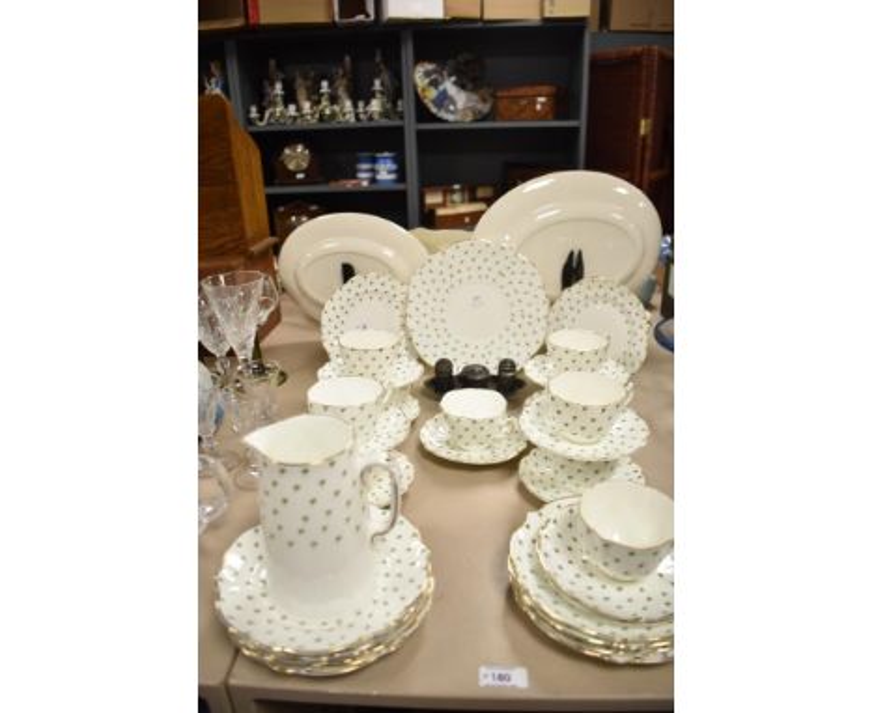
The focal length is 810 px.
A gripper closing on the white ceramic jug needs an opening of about 103 mm.
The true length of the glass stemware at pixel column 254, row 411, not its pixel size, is 146 mm.
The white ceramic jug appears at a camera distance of 599 mm.
